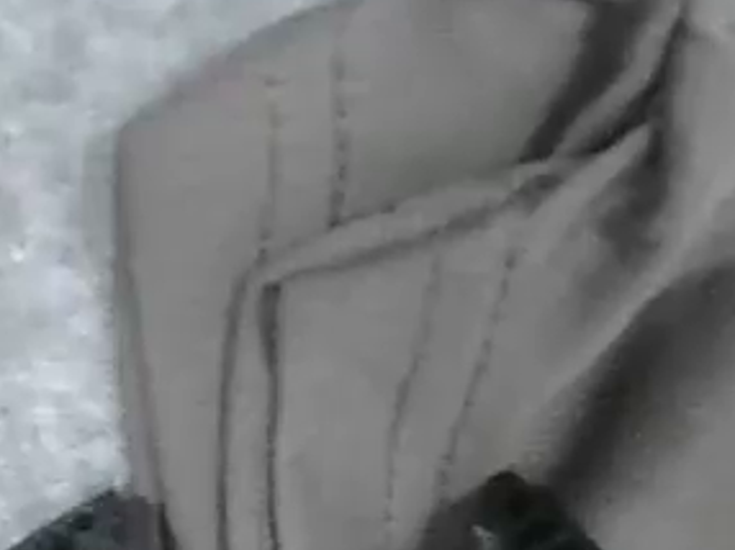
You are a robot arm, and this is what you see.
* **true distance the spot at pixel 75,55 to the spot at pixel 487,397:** 5cm
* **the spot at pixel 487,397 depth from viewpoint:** 11cm
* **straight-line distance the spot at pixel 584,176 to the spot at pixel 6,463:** 6cm
